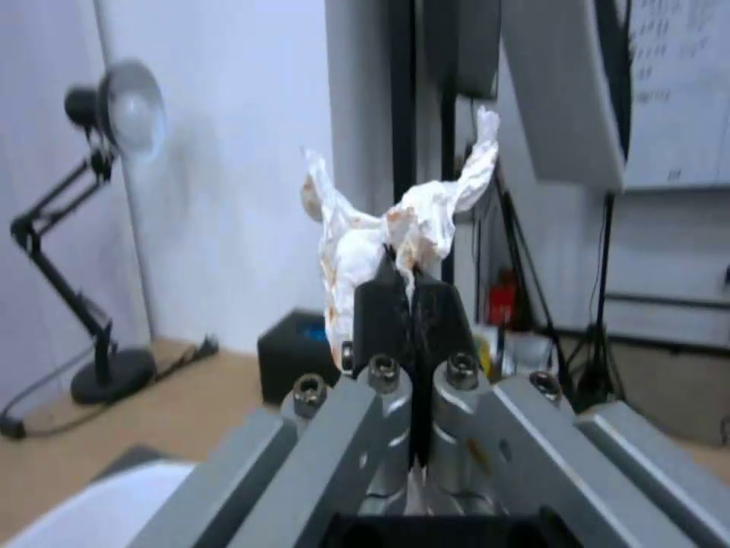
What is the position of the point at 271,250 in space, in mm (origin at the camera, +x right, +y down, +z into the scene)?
(-196, -39, 760)

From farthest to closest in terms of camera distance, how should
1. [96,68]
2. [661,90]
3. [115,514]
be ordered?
[661,90]
[96,68]
[115,514]

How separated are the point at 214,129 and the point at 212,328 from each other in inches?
13.42

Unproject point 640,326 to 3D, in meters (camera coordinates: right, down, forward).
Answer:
(1.811, 0.251, 2.432)

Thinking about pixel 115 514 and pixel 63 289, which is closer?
pixel 115 514

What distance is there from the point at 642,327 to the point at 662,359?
0.597ft

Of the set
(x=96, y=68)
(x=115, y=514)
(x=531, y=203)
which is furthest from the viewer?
(x=531, y=203)

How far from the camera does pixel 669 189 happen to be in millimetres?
2156

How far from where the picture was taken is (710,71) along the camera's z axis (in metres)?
1.97

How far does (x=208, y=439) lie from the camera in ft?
1.99

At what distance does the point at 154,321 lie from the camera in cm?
93.9

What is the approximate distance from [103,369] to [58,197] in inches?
10.39

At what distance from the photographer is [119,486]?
1.274ft

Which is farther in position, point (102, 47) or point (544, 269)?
point (544, 269)

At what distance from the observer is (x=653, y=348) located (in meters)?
2.44

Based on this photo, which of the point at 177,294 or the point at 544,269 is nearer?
the point at 177,294

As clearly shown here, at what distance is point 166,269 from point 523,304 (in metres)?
2.21

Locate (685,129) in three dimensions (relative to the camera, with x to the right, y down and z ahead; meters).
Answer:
(1.776, -0.609, 2.047)

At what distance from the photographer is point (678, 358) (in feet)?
7.74

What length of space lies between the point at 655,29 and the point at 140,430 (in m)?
2.70

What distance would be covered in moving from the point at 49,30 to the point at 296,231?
0.59 m

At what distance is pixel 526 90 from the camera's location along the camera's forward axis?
5.118ft

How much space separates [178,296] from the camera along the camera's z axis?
88.8 centimetres
